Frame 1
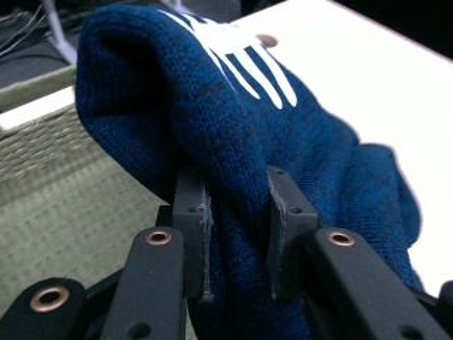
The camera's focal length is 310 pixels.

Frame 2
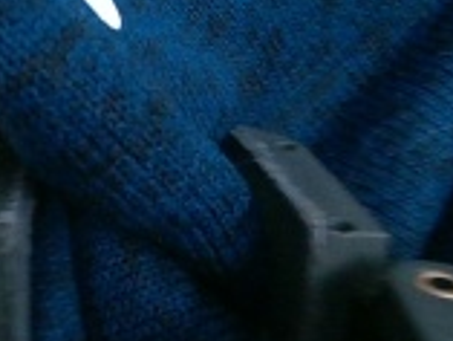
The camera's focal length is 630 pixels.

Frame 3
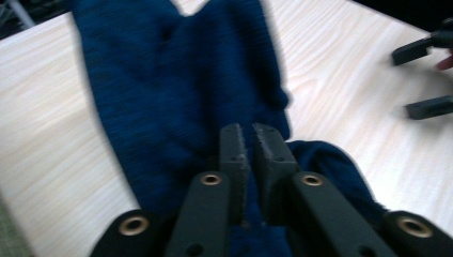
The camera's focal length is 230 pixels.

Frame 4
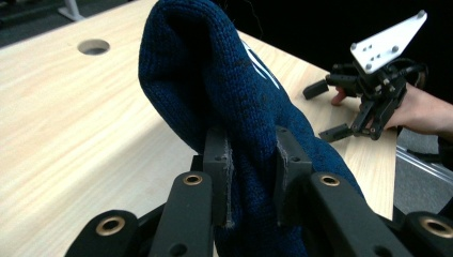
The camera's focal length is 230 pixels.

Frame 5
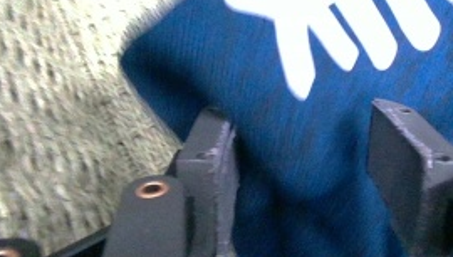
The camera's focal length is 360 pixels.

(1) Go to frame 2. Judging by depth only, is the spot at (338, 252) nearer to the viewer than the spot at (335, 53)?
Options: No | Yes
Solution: Yes
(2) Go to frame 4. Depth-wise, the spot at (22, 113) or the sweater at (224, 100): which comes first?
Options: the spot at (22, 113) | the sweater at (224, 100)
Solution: the sweater at (224, 100)
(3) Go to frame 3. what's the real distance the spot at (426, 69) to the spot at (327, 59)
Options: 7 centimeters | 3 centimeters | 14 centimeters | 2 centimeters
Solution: 14 centimeters
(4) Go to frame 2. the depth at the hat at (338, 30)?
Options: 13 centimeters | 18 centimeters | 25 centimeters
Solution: 13 centimeters
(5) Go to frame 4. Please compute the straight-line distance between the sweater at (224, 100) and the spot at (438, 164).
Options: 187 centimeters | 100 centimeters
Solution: 187 centimeters
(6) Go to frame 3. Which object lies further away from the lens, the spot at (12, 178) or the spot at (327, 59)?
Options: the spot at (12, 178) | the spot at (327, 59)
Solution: the spot at (327, 59)
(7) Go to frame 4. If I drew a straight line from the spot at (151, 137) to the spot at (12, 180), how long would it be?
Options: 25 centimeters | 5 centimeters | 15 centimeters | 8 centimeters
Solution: 15 centimeters
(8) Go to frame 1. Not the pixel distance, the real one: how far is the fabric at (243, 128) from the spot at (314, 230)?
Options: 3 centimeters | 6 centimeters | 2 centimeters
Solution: 3 centimeters
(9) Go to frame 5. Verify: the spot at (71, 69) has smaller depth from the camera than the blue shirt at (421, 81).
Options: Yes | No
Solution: No
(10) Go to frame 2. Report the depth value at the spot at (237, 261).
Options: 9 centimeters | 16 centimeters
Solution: 9 centimeters
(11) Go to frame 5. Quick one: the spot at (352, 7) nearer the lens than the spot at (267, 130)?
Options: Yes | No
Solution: No
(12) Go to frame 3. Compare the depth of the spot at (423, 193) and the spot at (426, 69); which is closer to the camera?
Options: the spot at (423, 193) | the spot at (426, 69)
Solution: the spot at (423, 193)
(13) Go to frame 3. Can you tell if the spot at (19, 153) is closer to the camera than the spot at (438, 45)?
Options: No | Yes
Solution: Yes
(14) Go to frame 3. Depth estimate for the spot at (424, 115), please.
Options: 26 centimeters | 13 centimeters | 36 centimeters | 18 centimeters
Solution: 26 centimeters
